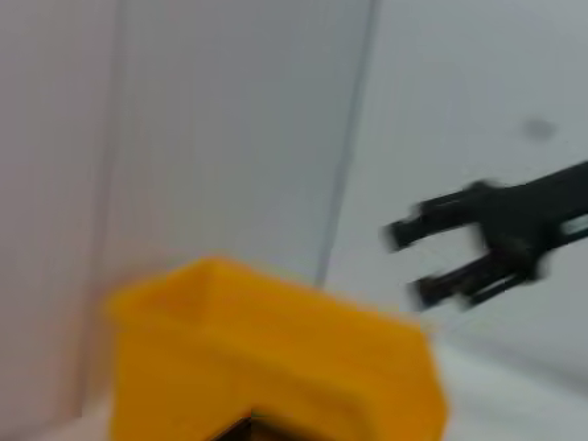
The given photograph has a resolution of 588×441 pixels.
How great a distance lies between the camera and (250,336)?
63.5 cm

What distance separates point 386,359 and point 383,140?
36.0 centimetres

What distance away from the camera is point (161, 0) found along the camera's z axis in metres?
0.569

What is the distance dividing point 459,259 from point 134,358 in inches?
17.83

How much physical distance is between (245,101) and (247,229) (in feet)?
0.427

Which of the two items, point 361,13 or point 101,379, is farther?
point 361,13

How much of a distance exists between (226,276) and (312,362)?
96 mm

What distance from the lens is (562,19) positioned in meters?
0.798

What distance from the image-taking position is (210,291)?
2.114 ft

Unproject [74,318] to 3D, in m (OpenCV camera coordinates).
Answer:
(-0.155, 0.070, 0.580)

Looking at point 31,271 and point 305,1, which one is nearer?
point 31,271

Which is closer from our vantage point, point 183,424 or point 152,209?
point 183,424

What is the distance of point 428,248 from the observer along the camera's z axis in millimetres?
896

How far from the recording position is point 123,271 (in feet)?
2.008

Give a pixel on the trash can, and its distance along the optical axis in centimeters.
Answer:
(284, 333), 62.5 centimeters

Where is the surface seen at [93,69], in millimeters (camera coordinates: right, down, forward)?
(-129, -97, 528)

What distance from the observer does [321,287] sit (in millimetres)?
963

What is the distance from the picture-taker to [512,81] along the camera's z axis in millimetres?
828
